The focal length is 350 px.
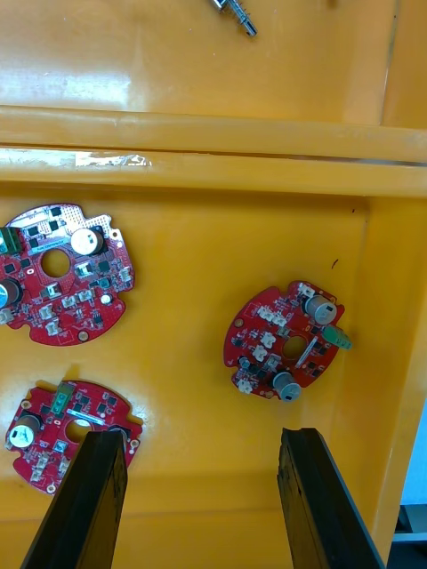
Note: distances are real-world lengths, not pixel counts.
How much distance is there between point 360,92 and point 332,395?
21.9 centimetres

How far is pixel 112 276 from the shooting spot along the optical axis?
0.225 meters

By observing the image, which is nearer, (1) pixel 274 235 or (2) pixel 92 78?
(2) pixel 92 78

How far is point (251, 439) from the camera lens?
0.282 m

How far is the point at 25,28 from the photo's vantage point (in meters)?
0.194

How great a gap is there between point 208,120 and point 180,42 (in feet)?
0.272

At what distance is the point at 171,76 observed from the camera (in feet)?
0.676

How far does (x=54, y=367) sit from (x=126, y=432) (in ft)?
0.238

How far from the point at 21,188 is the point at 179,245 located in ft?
0.343

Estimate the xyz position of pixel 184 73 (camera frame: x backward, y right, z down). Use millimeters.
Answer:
(-206, -12, -121)

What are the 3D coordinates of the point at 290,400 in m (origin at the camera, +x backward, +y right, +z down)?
(-0.248, 0.061, 0.089)

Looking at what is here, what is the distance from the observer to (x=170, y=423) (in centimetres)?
27.0

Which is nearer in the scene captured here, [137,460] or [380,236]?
[380,236]

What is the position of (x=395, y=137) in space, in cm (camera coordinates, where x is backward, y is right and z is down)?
(-16.3, 9.0, -6.5)

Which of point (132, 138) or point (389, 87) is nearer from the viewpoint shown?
point (132, 138)

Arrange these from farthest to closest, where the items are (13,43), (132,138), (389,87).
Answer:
(389,87) > (13,43) > (132,138)

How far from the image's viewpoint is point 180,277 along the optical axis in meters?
0.239

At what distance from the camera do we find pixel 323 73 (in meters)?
0.212

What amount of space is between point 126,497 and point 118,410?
0.289 ft

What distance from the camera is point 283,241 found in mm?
239

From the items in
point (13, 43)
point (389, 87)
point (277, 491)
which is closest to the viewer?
point (13, 43)

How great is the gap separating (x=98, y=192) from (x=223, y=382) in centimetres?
16.3

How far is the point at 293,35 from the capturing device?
206mm
